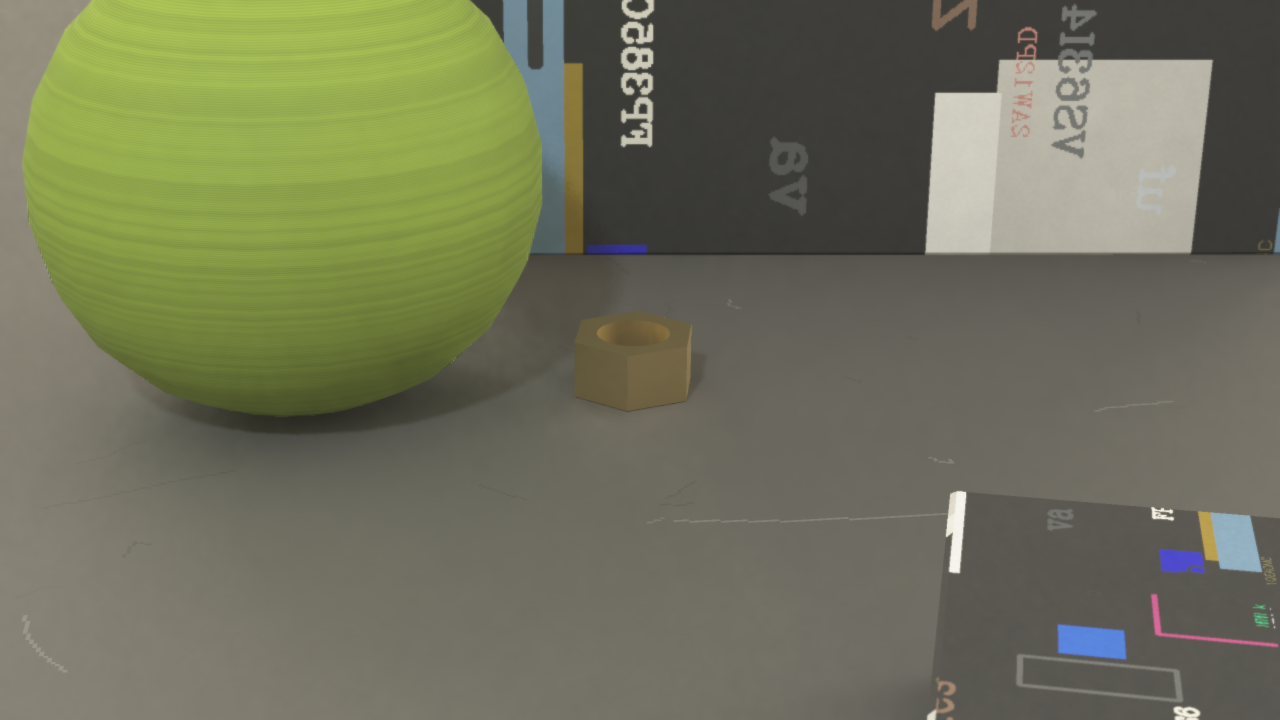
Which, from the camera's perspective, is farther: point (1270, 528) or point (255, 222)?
point (255, 222)

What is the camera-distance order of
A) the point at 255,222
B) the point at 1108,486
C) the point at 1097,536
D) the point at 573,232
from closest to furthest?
1. the point at 1097,536
2. the point at 255,222
3. the point at 1108,486
4. the point at 573,232

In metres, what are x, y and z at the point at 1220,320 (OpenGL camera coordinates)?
(0.111, 0.008, -0.388)

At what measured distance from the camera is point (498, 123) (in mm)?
318

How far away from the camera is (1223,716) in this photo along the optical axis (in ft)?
0.669

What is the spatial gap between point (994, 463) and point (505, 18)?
0.141 meters

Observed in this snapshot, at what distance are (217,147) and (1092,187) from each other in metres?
0.197

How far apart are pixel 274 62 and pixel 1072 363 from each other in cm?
15.4

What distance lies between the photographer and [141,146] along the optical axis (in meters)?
0.299

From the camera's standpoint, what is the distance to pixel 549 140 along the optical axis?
41.2 cm

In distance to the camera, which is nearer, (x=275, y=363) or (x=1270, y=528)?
(x=1270, y=528)

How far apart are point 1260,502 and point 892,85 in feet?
0.430

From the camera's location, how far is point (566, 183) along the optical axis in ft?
1.362

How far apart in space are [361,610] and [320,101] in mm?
75

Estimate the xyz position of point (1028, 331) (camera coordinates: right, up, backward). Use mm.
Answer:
(73, 5, -382)

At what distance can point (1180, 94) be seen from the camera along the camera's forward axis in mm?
412

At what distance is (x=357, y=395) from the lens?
32.5cm

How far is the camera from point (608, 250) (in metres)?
0.421

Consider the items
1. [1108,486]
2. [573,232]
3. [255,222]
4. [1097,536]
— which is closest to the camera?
[1097,536]

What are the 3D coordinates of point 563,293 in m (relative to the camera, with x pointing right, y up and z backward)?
(-0.015, 0.013, -0.400)

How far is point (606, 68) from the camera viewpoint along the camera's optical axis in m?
0.407

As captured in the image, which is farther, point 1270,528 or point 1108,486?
point 1108,486

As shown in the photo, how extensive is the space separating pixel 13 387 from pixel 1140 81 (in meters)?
0.225
